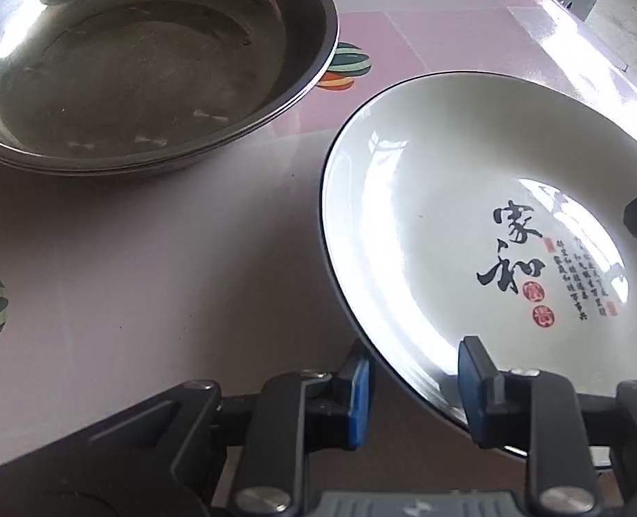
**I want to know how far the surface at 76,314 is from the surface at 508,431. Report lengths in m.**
~0.149 m.

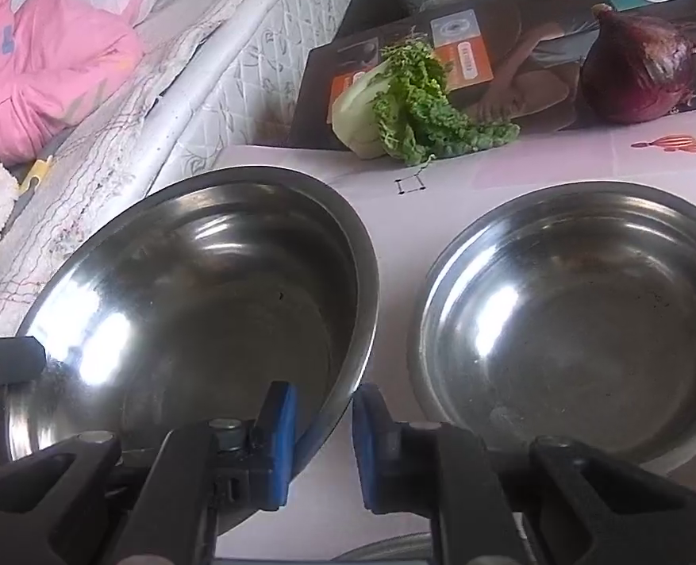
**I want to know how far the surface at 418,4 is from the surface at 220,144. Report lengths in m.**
~1.050 m.

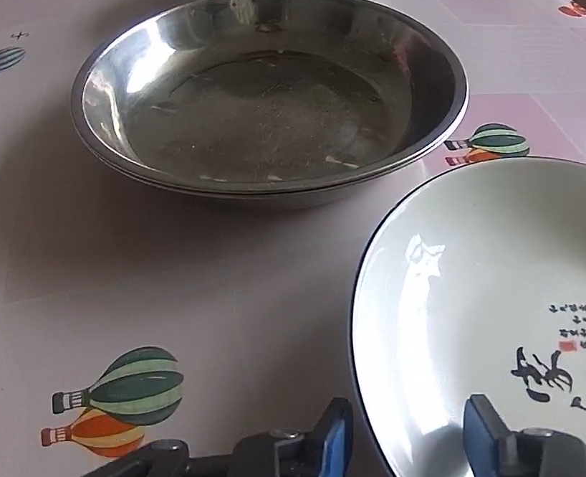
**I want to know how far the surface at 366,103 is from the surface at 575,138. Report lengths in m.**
~0.127 m.

